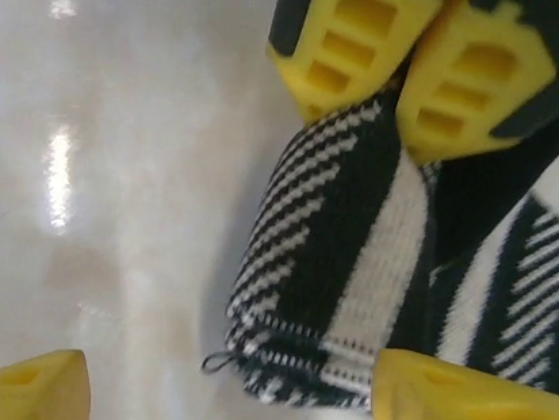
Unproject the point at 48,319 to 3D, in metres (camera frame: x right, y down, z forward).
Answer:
(-0.052, 0.025, 0.117)

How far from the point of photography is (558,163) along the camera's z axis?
0.195 m

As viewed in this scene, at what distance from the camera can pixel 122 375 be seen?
0.404 ft

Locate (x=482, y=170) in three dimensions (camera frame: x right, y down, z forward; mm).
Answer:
(48, -10, 132)

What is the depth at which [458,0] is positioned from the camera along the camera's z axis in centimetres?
8.1

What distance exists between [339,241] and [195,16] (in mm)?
75

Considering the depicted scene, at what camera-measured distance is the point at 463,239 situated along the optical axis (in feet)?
0.463

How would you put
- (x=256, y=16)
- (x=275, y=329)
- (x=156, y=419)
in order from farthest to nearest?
(x=256, y=16), (x=156, y=419), (x=275, y=329)

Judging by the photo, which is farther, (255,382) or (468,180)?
(468,180)

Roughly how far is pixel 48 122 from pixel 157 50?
3.4 cm

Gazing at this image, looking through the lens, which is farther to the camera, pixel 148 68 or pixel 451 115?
pixel 148 68

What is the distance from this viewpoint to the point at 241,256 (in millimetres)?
139

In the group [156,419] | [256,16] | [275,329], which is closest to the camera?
[275,329]

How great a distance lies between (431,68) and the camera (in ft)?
0.308

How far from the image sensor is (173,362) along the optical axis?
0.129 m

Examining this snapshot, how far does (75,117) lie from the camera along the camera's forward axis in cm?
12.4

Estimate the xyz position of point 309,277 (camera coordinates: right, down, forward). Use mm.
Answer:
(6, 13, 107)

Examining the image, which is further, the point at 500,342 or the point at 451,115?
the point at 500,342

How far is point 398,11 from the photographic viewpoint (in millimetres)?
83

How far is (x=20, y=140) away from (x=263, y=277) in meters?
0.065

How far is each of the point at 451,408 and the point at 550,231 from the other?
12.5 centimetres

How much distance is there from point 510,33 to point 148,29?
90 millimetres

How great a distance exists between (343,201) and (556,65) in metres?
0.044
